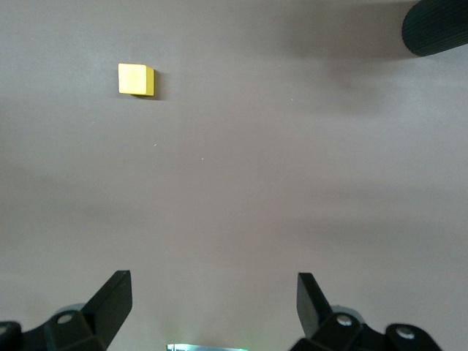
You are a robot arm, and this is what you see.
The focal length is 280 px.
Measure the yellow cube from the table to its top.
It stands 2.2 inches high.
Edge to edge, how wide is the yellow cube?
Approximately 2.4 inches.
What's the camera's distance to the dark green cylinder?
About 17.2 inches from the camera.
